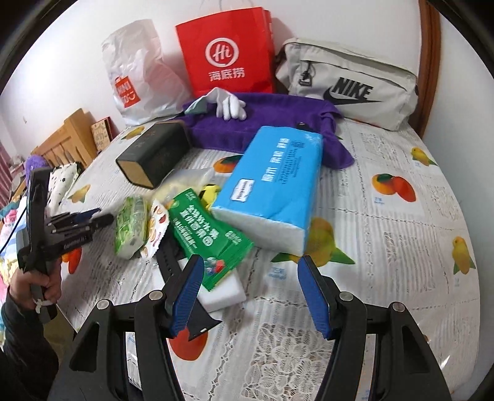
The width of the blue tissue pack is 3in.
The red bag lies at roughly 14in from the camera.
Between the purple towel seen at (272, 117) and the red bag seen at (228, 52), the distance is 8in.
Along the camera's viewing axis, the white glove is 14in out.
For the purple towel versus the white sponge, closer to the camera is the white sponge.
